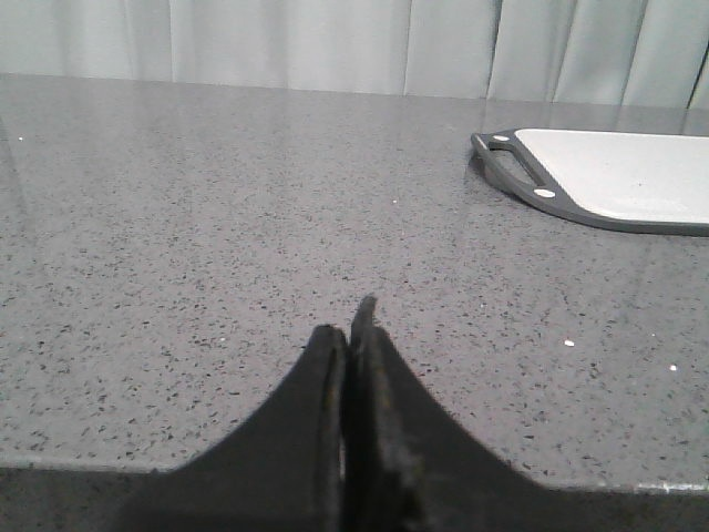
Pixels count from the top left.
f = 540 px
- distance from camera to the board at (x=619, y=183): 43.7 centimetres
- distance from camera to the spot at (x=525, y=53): 72.2 centimetres
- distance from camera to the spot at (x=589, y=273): 31.5 centimetres
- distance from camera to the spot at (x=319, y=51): 72.7 centimetres
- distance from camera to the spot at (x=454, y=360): 23.7 centimetres
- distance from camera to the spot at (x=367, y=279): 29.5 centimetres
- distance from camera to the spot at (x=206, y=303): 26.8 centimetres
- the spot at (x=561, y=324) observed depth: 26.7 centimetres
